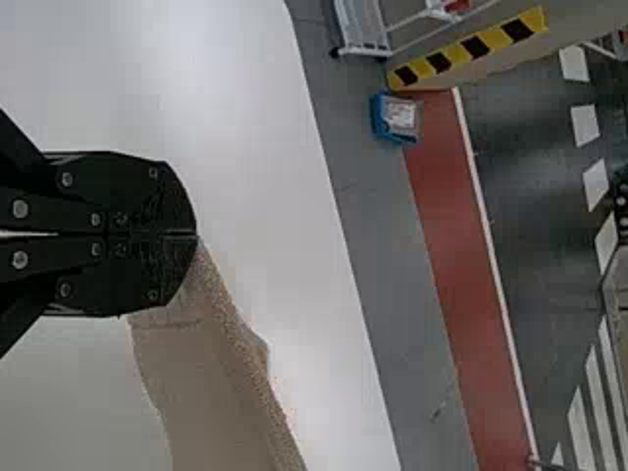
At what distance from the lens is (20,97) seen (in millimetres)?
368

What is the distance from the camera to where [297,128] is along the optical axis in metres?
0.584

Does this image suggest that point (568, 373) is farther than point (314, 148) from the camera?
Yes

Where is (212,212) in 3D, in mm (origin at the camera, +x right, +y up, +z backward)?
(-112, 25, -481)

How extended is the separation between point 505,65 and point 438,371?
69.96 inches

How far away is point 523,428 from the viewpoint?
121.49 inches

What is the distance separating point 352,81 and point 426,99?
752mm

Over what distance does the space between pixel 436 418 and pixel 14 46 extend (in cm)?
236.1

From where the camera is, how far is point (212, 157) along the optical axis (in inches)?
19.27

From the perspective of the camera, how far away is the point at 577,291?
4.734 m

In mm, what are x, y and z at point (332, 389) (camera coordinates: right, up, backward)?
(26, -209, -575)

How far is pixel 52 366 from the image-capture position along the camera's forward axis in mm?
356

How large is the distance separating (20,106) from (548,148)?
5.092 m

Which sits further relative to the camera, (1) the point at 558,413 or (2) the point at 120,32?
(1) the point at 558,413

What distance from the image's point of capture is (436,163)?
2.573 m

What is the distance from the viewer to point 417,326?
2183 mm

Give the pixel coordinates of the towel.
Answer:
(207, 383)

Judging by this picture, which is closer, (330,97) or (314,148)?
(314,148)
